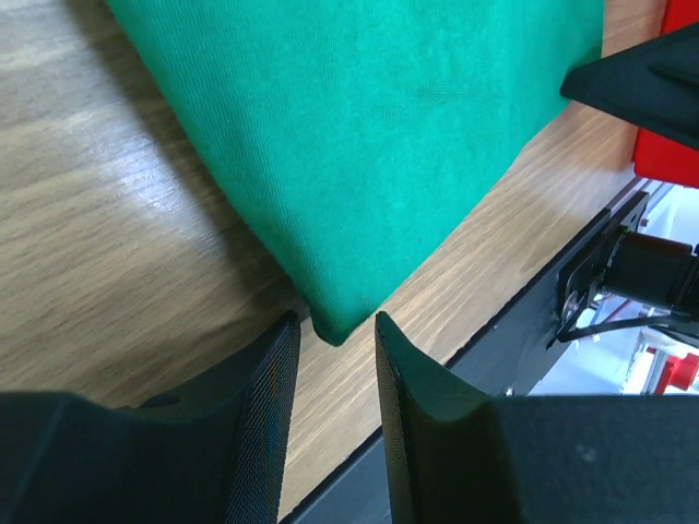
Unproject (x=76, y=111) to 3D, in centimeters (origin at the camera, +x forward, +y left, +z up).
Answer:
(8.8, 5.8, 3.3)

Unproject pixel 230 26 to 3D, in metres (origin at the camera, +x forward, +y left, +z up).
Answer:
(0.088, 0.025, 0.050)

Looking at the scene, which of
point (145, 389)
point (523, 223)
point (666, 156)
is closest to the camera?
point (145, 389)

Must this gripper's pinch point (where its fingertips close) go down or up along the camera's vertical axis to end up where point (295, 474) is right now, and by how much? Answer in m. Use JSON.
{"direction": "down", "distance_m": 0.071}

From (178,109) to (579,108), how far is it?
10.41 inches

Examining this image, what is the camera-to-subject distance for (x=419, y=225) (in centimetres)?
15.6

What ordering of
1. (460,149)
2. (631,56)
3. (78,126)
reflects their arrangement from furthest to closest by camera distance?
(631,56)
(460,149)
(78,126)

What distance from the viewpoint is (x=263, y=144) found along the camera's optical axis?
0.340 feet

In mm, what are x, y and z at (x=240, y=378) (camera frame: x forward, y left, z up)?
(87, 23, -23)

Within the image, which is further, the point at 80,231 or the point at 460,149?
the point at 460,149

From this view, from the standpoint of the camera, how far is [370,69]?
0.394 ft

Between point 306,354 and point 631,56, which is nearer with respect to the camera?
point 306,354

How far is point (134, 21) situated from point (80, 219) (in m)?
0.044

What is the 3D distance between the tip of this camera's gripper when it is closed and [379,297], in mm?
18

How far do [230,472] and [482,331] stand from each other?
238mm

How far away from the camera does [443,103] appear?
0.148 m

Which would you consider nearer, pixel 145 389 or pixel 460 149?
pixel 145 389

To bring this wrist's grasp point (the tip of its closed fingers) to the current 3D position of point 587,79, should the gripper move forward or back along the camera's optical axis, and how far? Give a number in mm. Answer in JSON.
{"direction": "forward", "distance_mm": 57}

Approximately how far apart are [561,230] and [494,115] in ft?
0.602

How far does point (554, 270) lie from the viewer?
33.6cm

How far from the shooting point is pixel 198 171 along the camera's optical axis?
0.111 m

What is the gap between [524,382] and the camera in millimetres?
370

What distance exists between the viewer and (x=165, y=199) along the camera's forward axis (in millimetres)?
107

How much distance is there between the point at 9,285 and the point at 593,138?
34.3 centimetres

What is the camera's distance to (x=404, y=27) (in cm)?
12.4

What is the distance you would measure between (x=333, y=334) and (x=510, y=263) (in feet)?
0.566

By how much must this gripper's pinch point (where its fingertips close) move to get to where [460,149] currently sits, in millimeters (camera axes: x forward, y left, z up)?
(13, -47, 64)
